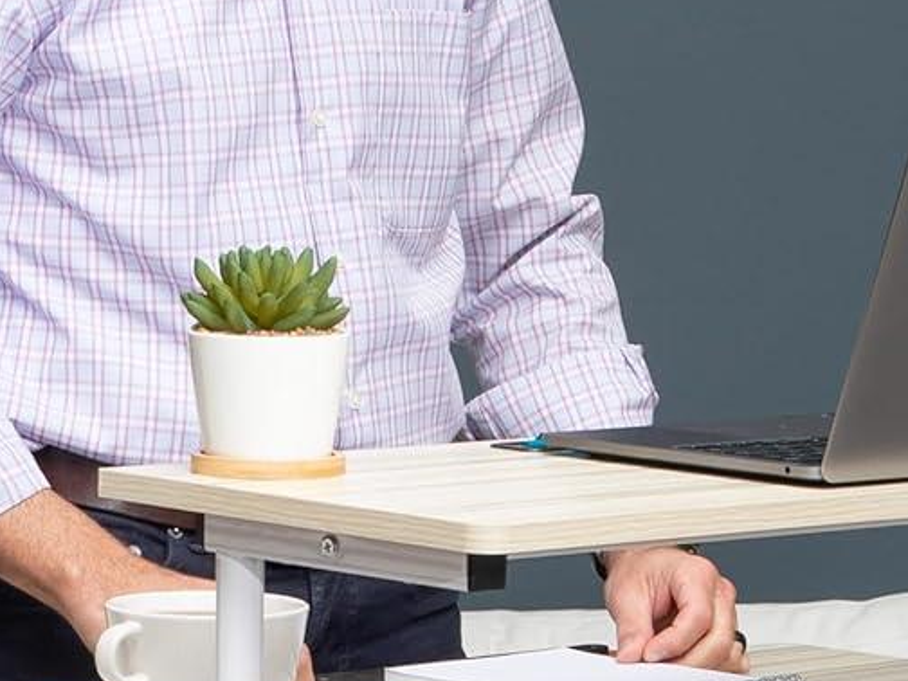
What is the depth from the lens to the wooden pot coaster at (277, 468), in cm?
484.2
